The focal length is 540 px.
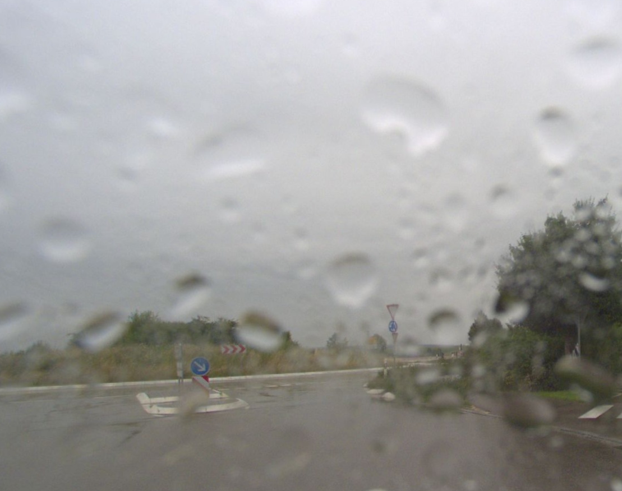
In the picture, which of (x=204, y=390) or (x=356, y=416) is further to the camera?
(x=204, y=390)

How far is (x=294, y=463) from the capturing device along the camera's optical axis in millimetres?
7998

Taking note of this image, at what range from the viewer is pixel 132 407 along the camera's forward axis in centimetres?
1831

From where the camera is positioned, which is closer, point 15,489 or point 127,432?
point 15,489

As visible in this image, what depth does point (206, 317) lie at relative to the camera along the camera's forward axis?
5543 centimetres

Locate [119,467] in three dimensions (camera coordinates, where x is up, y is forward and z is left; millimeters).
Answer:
(-3395, 9046, 2847)

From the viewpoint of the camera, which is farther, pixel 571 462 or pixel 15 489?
pixel 15 489

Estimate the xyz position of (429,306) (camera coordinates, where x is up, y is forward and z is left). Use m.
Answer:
(-2.78, 26.01, -5.73)

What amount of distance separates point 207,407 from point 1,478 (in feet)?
30.3

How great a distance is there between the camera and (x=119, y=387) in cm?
3300

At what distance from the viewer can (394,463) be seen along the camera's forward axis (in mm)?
7276

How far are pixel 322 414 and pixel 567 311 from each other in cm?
814

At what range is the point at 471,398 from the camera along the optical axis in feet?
52.8

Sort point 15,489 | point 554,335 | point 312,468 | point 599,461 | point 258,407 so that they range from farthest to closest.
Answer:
point 258,407 → point 554,335 → point 15,489 → point 312,468 → point 599,461

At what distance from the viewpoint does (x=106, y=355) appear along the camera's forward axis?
4570 centimetres

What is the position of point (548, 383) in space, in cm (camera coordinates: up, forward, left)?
(-454, 1721, -811)

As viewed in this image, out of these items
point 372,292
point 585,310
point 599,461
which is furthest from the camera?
point 372,292

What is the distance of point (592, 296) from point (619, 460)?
33.0 feet

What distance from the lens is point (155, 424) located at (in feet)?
60.4

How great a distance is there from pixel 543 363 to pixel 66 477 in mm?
15685

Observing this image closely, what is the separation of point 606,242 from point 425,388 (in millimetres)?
7445

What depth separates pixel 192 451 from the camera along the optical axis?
992cm

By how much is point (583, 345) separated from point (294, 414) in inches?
424
